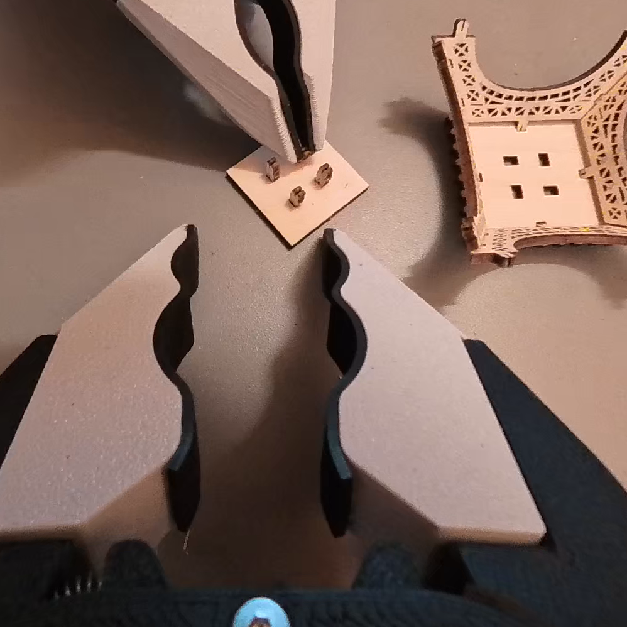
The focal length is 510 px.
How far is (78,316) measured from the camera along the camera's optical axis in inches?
3.67

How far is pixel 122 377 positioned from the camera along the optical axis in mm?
82

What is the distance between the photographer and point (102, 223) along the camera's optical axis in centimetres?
14.8

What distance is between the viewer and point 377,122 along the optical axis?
0.548 feet

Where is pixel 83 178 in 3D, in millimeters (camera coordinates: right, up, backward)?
(-74, 43, -150)

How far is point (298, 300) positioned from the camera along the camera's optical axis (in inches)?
5.96

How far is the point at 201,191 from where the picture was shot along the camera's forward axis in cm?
15.4

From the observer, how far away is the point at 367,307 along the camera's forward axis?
0.337ft

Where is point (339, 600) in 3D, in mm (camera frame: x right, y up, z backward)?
(2, -29, -55)

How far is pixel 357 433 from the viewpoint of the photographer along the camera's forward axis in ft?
0.254

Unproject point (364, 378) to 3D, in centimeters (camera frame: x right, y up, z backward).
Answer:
(0.8, -1.0, -8.7)

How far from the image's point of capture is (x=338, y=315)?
0.105m
